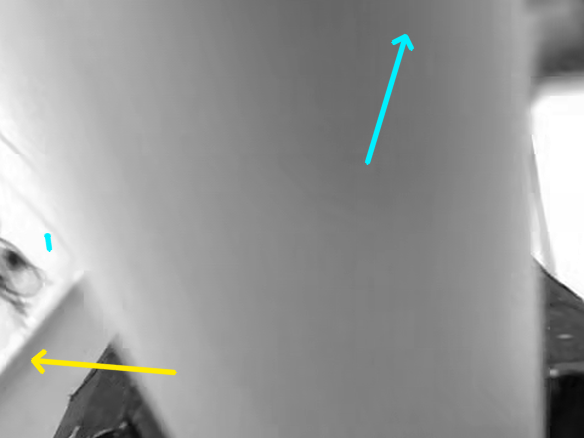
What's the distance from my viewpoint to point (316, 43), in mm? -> 45
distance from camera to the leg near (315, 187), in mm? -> 50
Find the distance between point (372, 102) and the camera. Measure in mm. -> 47
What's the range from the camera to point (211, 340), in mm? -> 59
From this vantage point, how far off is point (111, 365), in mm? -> 72
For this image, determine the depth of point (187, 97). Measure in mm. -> 46
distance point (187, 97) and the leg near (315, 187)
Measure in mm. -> 15
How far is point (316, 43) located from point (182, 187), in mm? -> 19
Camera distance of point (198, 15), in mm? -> 44
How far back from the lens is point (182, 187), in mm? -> 50
